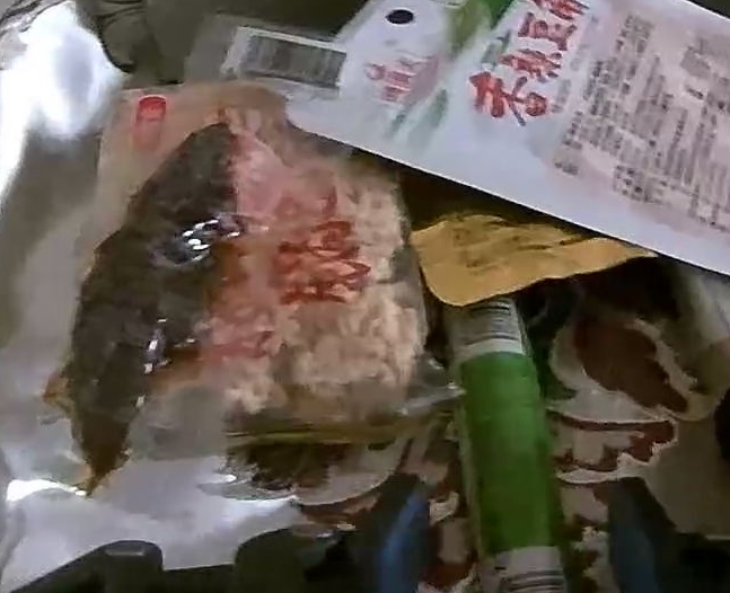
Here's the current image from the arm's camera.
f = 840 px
Query: What's nearer the camera in this picture, point (412, 97) or point (76, 525)?
Result: point (76, 525)
Query: How far is point (434, 449) from where the picture was taken? (Unit: m)
Result: approximately 0.176 metres
Query: Guess how far point (201, 418) is from the lens. (Unit: m)
Result: approximately 0.163 metres
Query: In this picture, how far from the camera is point (137, 136)? (Unit: m)
Result: approximately 0.199 metres
Query: distance from point (76, 525) to point (434, 449)? (Unit: m)
Result: approximately 0.076 metres
Query: Checking: how far is point (172, 62) from my camera right now? (Unit: m)
Result: approximately 0.258 metres
